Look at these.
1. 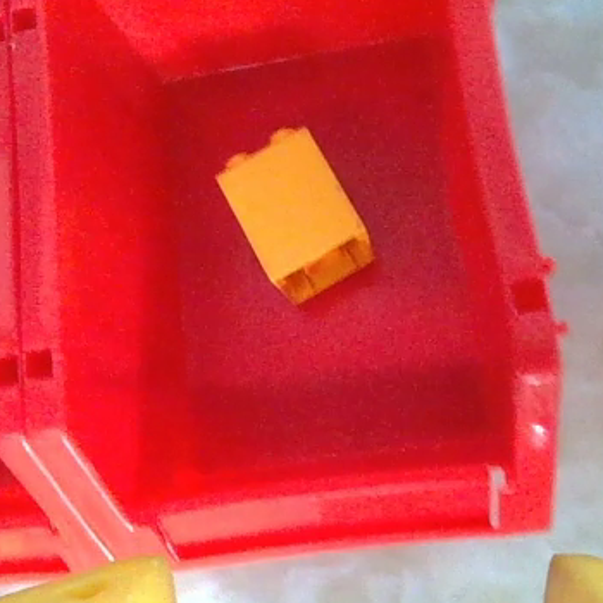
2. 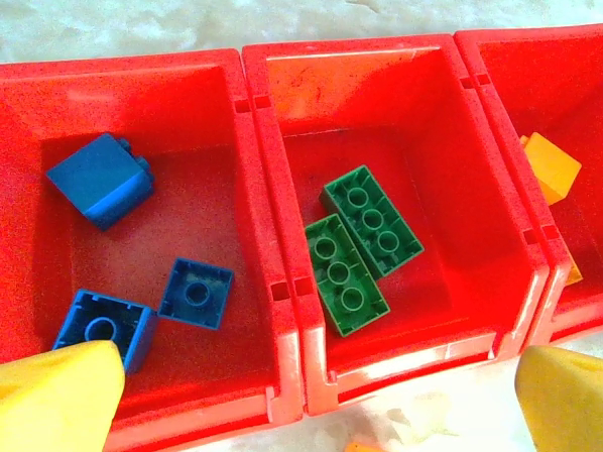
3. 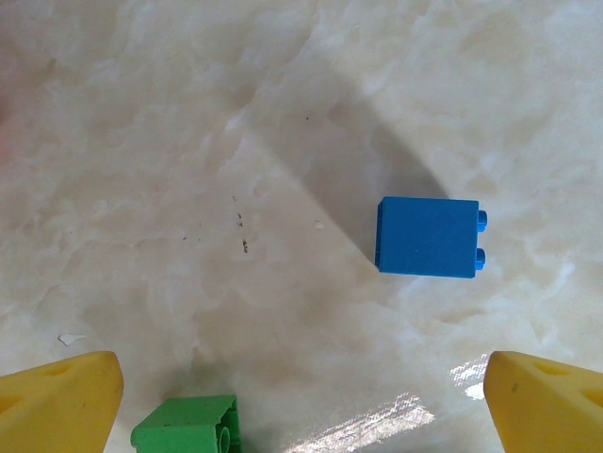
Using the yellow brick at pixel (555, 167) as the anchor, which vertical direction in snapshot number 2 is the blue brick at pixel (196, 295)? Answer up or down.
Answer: down
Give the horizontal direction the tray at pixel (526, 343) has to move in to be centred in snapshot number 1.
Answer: left
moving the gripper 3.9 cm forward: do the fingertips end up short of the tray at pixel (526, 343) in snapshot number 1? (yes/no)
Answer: yes
